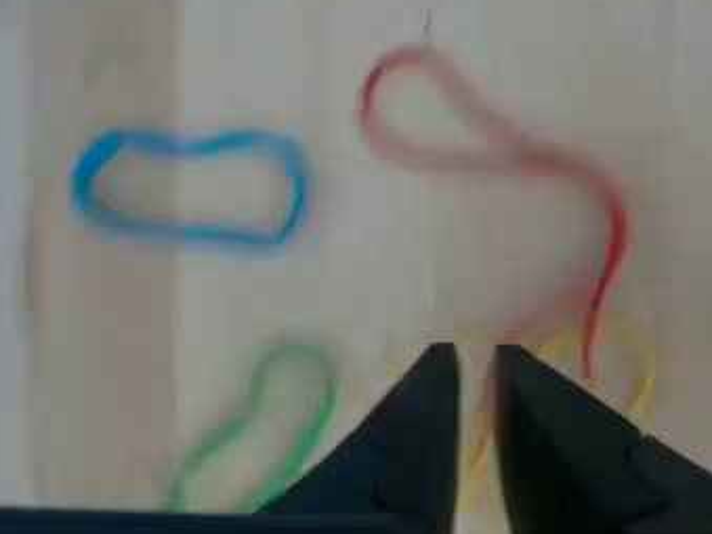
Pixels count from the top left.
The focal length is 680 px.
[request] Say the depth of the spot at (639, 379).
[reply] 7.2 inches
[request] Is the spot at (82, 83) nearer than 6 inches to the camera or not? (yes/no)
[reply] No
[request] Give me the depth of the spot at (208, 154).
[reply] 8.0 inches
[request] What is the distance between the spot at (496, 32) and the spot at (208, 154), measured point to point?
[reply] 3.5 inches
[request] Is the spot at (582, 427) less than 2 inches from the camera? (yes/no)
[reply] No
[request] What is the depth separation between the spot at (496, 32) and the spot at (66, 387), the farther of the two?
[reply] 1.4 inches
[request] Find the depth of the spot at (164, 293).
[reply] 8.3 inches
